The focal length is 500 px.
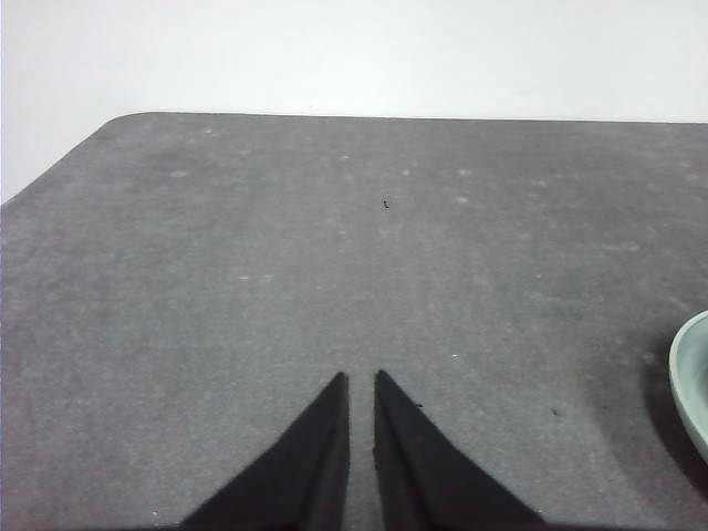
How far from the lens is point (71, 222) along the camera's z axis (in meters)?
0.425

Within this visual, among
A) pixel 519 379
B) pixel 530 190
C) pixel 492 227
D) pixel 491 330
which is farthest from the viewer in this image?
pixel 530 190

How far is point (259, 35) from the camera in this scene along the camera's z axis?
64.4 centimetres

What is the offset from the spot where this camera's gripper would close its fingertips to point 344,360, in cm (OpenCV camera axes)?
(-1.2, 2.6, 17.4)

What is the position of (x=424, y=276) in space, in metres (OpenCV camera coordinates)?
(0.046, 0.007, 0.377)

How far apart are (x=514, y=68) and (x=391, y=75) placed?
0.168 m

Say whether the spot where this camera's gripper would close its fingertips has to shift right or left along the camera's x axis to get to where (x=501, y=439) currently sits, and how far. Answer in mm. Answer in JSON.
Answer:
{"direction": "right", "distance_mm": 69}

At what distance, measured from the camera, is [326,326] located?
32.3cm

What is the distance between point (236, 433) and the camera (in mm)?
251

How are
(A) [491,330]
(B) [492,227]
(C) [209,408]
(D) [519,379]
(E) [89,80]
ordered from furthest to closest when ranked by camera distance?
(E) [89,80]
(B) [492,227]
(A) [491,330]
(D) [519,379]
(C) [209,408]

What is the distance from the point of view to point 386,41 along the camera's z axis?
0.655 m

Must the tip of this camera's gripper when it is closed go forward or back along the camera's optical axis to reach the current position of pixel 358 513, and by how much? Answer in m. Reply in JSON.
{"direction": "forward", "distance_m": 0.095}

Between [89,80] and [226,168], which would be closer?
[226,168]

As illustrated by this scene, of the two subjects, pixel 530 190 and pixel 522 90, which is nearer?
pixel 530 190

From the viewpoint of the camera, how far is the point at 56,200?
459 millimetres

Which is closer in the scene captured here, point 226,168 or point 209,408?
point 209,408

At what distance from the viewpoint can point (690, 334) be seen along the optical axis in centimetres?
29.5

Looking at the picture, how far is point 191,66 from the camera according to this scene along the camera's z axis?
0.659 m

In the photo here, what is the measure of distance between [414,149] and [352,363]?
37.2 centimetres

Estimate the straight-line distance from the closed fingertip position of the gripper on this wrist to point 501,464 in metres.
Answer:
0.150

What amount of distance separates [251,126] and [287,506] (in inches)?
25.10

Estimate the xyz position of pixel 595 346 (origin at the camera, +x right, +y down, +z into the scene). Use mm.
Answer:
(146, 50, 315)

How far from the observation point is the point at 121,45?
2.101 feet

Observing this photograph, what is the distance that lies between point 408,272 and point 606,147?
1.305 ft

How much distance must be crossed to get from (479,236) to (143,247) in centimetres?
27.5

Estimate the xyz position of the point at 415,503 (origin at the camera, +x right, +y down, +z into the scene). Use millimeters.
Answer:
(8, 34, 73)

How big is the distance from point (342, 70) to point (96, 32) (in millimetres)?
309
